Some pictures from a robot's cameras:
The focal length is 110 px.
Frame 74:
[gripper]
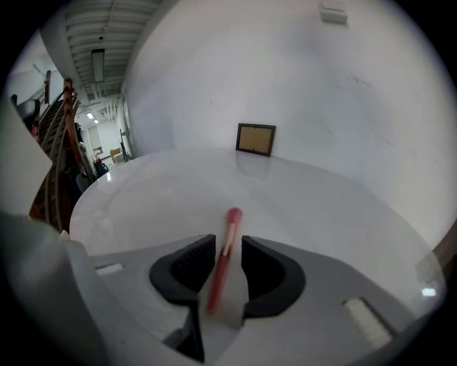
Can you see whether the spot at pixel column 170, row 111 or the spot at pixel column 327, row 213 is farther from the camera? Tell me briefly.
Probably the spot at pixel column 170, row 111.
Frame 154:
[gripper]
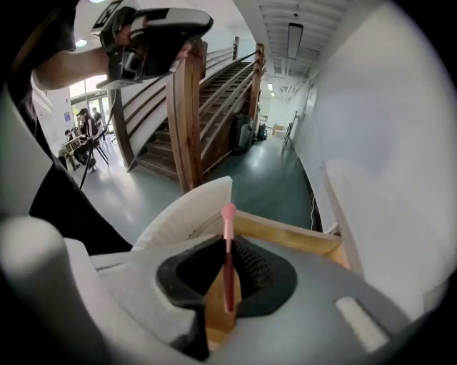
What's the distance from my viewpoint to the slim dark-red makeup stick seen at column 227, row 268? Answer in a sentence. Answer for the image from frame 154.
The depth is 3.5 inches.
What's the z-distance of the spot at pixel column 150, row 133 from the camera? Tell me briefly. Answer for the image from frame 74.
45.3 inches or so.
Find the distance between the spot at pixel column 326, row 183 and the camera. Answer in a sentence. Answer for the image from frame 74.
The spot at pixel column 326, row 183 sits about 9.6 inches away.
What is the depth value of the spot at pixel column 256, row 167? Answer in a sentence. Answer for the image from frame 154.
The camera is 77.8 inches from the spot at pixel column 256, row 167.
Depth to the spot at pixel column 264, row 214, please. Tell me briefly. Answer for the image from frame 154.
Approximately 46.0 inches.
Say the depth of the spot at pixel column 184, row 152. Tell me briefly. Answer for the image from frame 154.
Roughly 30.7 inches from the viewpoint.
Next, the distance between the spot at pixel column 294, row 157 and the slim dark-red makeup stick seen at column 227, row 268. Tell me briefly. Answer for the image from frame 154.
approx 125.8 inches
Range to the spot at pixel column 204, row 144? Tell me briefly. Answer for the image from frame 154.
Roughly 52.6 inches.
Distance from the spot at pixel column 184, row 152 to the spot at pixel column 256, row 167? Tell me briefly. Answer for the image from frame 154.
roughly 57.9 inches
